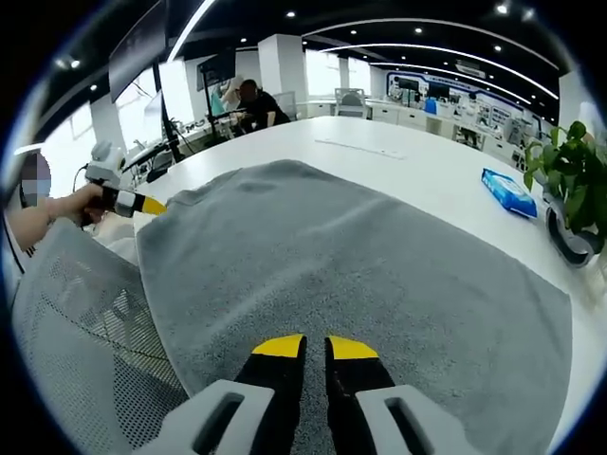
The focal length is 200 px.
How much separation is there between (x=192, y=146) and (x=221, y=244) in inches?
85.97

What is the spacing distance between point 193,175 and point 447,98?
18.012 ft

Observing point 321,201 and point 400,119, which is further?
point 400,119

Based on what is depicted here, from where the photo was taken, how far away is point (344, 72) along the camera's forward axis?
3844 mm

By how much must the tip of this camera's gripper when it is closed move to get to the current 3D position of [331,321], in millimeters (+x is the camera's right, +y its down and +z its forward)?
(5, 12, 27)

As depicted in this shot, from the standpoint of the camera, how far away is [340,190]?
32.1 cm

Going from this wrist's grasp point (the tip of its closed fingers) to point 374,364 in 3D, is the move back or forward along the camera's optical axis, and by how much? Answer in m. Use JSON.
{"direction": "back", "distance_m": 0.055}

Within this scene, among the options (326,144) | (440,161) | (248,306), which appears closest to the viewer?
(248,306)

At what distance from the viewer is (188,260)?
8.63 inches

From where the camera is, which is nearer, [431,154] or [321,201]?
[321,201]

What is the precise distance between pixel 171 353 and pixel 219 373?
0.187 feet

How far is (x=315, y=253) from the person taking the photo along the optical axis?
0.215 meters

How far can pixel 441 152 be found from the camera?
0.529 meters

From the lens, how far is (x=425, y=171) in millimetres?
389

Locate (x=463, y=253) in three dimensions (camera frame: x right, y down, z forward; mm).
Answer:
(188, 17, 195)

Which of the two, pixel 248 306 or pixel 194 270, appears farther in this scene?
pixel 194 270

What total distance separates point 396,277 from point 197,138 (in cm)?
229.7

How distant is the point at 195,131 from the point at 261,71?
6.949 ft

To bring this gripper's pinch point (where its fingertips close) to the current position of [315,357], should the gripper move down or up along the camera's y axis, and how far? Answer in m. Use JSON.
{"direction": "down", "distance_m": 0.033}

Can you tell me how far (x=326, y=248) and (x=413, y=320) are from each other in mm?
118

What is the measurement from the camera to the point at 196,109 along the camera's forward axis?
8.709 ft

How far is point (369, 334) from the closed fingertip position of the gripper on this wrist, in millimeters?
43

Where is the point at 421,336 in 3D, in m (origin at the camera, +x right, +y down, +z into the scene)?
(0.091, 0.080, 0.133)

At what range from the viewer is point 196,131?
5.673 ft

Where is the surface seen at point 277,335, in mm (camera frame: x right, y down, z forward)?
(-27, 77, 148)

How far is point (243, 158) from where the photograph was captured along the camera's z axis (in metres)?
0.520

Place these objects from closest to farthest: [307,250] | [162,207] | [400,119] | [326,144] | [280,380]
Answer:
[280,380], [307,250], [162,207], [326,144], [400,119]
